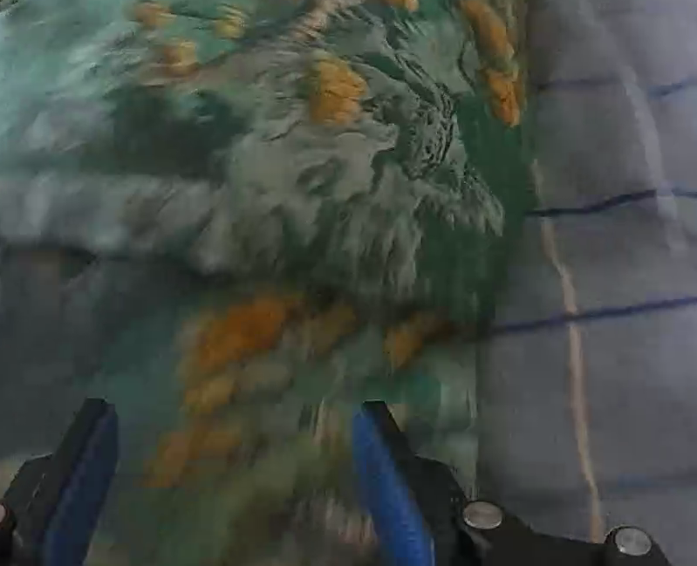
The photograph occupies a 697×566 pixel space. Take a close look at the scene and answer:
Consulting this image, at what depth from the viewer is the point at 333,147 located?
13.9 cm

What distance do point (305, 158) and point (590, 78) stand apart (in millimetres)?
128

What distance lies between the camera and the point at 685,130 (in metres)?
0.168

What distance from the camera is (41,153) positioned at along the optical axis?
146 millimetres

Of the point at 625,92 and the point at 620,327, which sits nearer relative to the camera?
the point at 620,327

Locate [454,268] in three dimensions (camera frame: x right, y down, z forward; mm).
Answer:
(28, -4, 139)

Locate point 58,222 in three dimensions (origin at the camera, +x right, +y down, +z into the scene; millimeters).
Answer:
(-85, -18, 142)

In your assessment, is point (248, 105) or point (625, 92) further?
point (625, 92)

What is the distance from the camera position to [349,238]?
5.34 inches

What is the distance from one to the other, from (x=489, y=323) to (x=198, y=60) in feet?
0.396

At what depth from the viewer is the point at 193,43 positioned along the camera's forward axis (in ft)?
0.534

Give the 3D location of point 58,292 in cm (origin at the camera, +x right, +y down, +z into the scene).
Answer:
(-8.5, 0.3, 14.3)

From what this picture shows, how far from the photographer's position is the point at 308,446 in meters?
0.120

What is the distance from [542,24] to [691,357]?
147mm

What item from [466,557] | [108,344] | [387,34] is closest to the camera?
[466,557]

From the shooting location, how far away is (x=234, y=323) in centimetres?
13.7

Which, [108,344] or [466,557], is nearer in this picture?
[466,557]

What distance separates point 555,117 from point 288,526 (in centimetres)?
16.0

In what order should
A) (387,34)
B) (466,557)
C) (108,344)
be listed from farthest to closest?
(387,34) > (108,344) > (466,557)

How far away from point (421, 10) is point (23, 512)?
0.175 m

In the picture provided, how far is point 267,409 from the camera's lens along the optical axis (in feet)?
0.409

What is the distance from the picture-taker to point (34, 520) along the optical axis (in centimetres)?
6.7
